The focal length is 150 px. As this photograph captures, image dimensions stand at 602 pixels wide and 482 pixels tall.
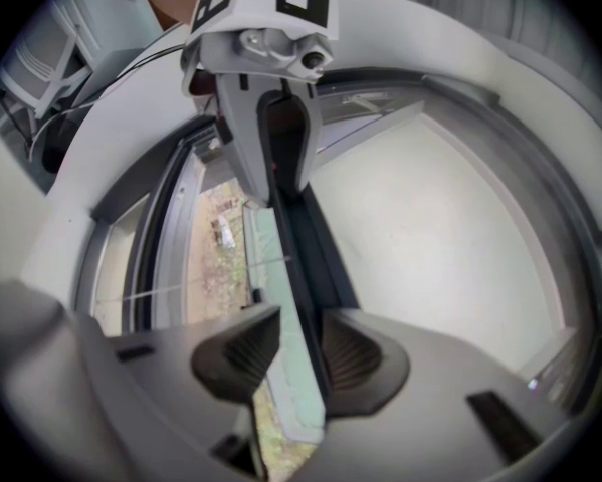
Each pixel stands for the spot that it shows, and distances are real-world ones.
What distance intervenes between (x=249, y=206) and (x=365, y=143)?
0.49 meters

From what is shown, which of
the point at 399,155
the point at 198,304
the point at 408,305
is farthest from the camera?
the point at 198,304

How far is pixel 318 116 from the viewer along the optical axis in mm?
118

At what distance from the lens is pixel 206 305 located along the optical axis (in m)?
1.39

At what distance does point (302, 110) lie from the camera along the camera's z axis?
0.348 ft

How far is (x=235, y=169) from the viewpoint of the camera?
100mm

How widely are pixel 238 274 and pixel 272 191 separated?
73.55 inches

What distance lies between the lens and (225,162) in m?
0.45

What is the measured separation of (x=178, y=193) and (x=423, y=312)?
57.0 cm

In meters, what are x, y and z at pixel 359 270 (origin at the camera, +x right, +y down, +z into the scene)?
(0.137, 0.071, 0.341)

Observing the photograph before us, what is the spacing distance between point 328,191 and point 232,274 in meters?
1.66

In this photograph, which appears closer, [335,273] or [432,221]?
[335,273]

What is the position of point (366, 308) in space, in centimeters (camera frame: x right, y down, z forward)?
(14.5, 15.3, 30.9)

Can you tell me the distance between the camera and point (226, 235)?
1883 mm

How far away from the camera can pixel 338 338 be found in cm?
7.7

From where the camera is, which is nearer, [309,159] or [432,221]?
[309,159]

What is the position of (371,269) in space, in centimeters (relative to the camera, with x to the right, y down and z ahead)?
(16.2, 6.7, 32.9)

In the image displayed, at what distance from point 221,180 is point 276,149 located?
53.8 cm

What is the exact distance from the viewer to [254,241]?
52.8 cm

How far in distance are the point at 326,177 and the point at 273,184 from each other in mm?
403

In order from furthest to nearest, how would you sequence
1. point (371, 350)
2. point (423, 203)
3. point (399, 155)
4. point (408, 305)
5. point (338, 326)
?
1. point (399, 155)
2. point (423, 203)
3. point (408, 305)
4. point (338, 326)
5. point (371, 350)

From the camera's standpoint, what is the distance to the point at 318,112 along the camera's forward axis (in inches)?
4.58

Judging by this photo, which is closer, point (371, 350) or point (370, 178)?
point (371, 350)
